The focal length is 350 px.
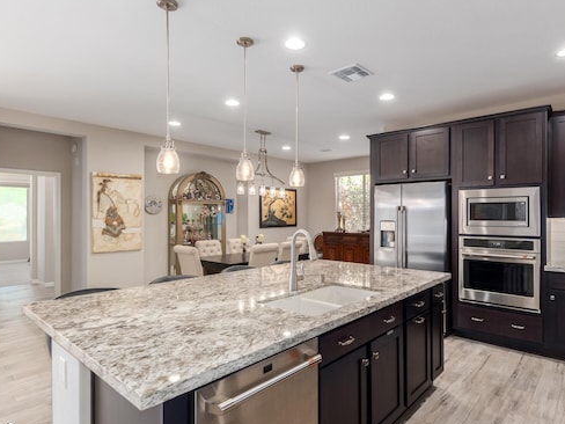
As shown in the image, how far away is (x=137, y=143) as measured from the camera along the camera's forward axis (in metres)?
5.68

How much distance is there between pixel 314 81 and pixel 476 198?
2.16 metres

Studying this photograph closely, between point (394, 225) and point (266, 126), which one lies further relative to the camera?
point (266, 126)

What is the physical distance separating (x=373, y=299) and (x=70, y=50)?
295 centimetres

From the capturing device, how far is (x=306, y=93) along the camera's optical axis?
12.0 feet

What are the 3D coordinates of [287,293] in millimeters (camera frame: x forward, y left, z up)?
(2227, -39, -517)

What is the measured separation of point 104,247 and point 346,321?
15.1 feet

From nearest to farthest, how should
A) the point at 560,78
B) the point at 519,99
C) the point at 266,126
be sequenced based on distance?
the point at 560,78, the point at 519,99, the point at 266,126

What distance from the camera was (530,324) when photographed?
3324 millimetres

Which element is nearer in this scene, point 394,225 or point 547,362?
point 547,362

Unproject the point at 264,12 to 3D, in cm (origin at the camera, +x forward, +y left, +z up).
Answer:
(220, 11, 128)

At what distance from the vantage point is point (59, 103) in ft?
13.9

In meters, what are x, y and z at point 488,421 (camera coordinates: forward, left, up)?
(2.35, -1.42, -1.44)

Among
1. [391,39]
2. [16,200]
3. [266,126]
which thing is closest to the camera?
[391,39]

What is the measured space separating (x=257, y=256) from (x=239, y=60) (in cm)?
297

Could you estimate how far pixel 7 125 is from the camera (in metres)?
4.65

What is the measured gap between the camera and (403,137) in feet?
14.1

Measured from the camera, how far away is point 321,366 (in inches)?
64.6

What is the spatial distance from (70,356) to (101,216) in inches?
159

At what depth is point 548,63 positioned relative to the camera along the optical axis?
275 cm

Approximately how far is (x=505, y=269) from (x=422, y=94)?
2.03 metres

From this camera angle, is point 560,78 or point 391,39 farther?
point 560,78

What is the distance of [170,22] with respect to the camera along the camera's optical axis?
2368mm
